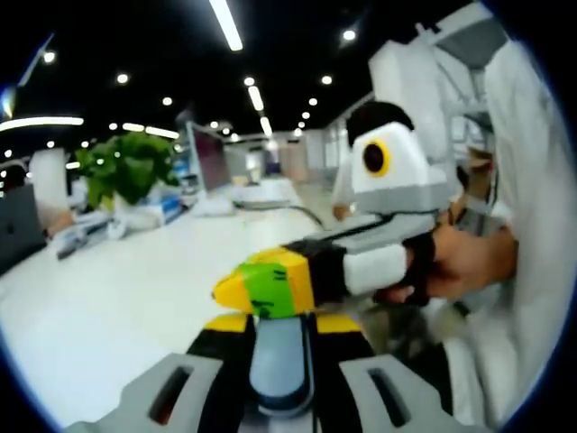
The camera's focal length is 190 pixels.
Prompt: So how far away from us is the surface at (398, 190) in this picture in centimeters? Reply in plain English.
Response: Depth: 12 cm.

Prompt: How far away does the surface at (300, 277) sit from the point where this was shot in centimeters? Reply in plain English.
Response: I'd estimate 8 cm.

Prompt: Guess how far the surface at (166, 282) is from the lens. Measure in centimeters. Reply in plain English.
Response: It's 17 cm away.

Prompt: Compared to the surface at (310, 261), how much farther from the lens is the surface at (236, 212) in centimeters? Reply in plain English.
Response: 37 cm, approximately.

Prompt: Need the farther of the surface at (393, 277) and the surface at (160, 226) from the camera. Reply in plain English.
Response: It's the surface at (160, 226).

